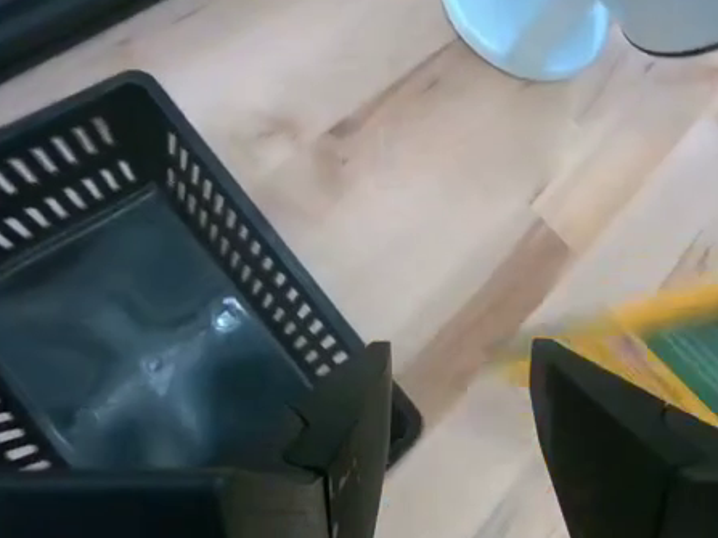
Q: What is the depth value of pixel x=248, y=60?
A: 25.4 cm
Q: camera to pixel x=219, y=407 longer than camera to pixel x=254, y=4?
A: no
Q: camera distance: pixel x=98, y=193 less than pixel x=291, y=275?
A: no
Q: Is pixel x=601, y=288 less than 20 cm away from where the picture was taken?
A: no
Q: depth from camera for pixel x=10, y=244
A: 20.6 cm
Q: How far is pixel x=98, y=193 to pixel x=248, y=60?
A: 9.4 cm
